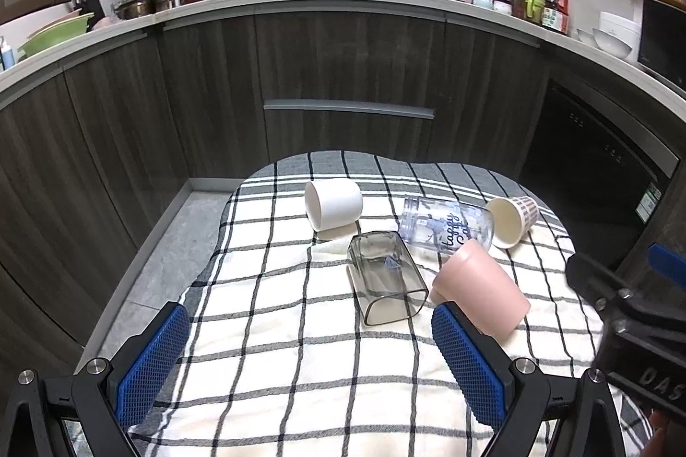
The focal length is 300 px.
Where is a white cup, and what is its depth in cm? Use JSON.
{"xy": [333, 201], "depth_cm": 37.5}
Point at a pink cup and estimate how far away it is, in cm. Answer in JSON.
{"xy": [472, 279], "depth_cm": 27.2}
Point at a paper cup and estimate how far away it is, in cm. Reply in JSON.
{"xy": [514, 216], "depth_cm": 33.9}
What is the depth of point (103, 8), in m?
0.88
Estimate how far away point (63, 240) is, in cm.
56.6
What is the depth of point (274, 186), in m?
0.50
